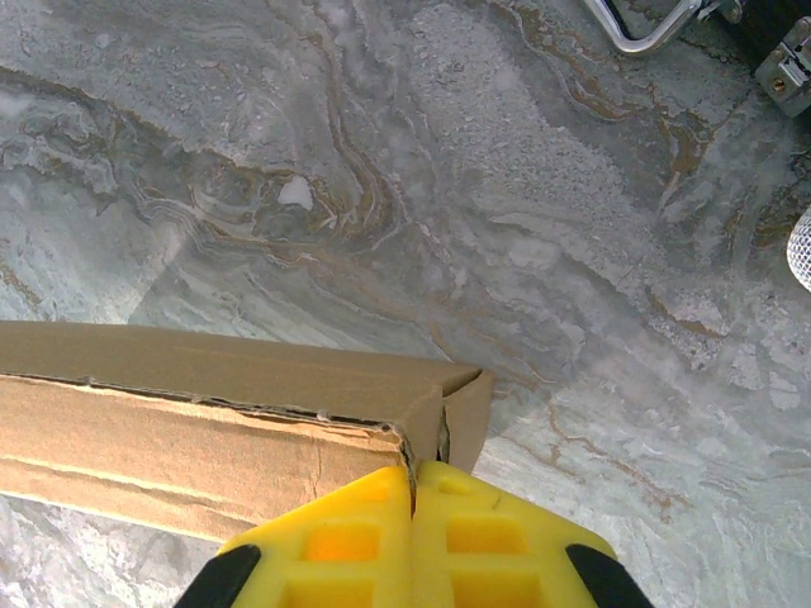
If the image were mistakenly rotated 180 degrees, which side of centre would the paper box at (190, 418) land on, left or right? right
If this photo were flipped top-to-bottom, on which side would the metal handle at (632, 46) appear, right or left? right
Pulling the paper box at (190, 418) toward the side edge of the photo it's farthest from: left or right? right
